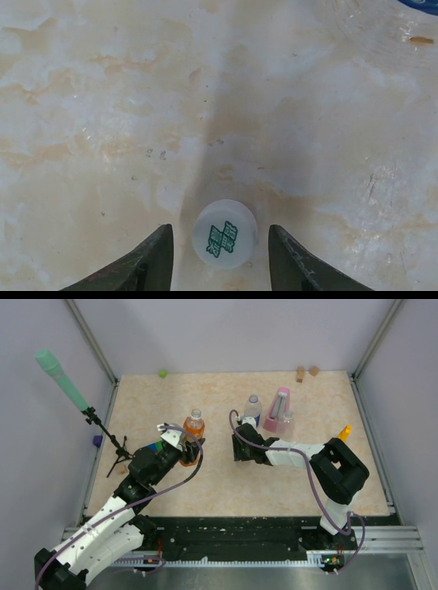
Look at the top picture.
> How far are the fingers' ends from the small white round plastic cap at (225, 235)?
0.3 centimeters
